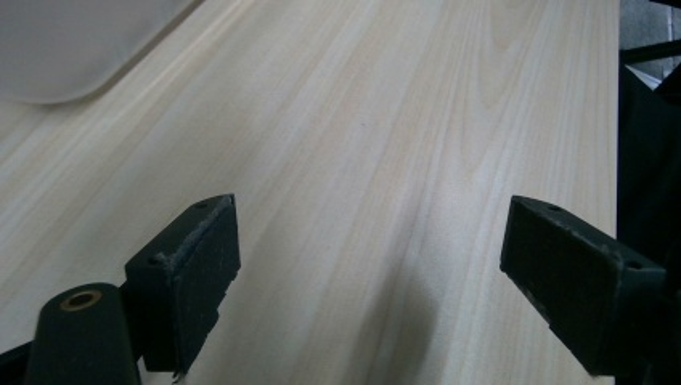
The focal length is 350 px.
1. Which one is less deep in the scene, the spot at pixel <373, 167> or the spot at pixel <537, 255>?
The spot at pixel <537, 255> sits closer.
2. Tell me the distance from the viewpoint to the spot at pixel <110, 260>. I need it in m.
I'd say 0.11 m.
3. Estimate, in the real 3D scene, the distance from the spot at pixel <405, 190> to the spot at pixel <230, 145>. I need it in m.
0.07 m
4. From the camera's point of view, is the spot at pixel <456, 315> more than 0.3 m away?
No.
5. From the camera, how far is the spot at pixel <405, 190>? I need it in m.
0.14 m, roughly.
6. Range to the spot at pixel <230, 145>? I need it in m.
Depth: 0.13 m.
7. Measure how far the spot at pixel <373, 167> and the spot at pixel <537, 255> are from each other. I need it in m.
Straight line: 0.07 m.
8. What is the Euclidean distance between the spot at pixel <110, 260> and the spot at pixel <456, 315>? I need it in m.
Close to 0.12 m.
